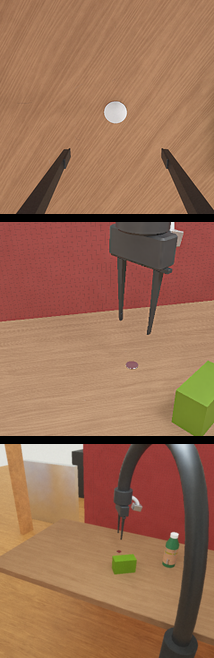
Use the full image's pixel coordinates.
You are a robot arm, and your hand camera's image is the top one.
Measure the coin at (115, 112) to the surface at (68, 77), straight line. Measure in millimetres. 57 mm
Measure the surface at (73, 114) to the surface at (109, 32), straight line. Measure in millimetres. 86 mm
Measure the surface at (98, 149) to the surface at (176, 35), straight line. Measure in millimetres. 134 mm
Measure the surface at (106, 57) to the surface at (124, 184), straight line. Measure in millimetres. 134 mm
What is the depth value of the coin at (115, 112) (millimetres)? 209 mm
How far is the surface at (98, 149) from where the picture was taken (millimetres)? 223 mm
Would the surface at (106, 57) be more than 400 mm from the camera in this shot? no
